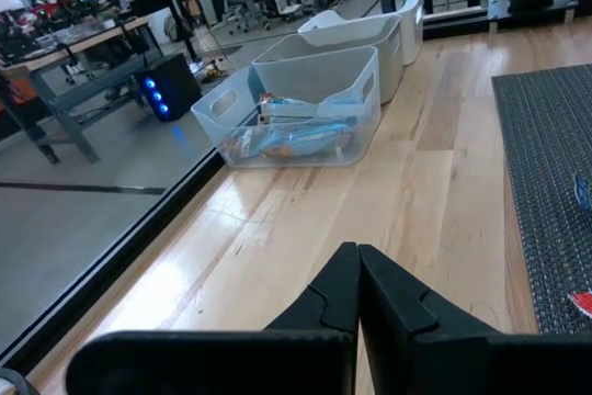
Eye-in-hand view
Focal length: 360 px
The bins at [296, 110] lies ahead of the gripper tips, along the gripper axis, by 27.9 centimeters.
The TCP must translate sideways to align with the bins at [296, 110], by 4.7 centimeters to the left.
